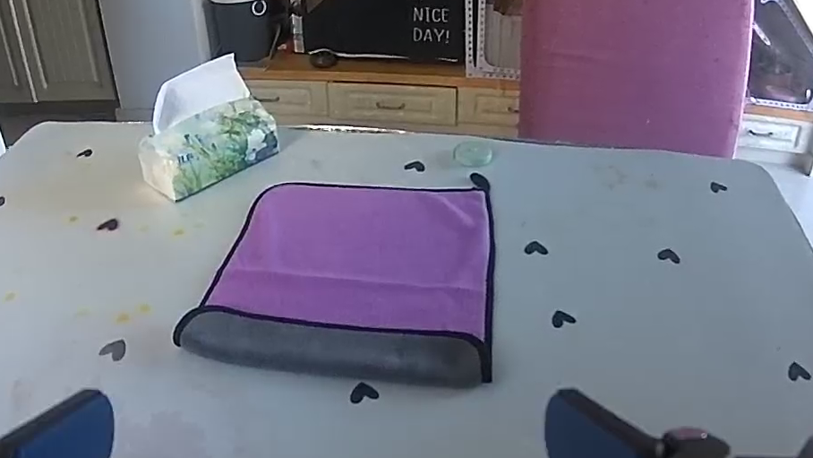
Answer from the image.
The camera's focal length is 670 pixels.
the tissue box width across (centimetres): 9.1
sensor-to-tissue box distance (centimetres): 84.8
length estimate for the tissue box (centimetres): 18.8
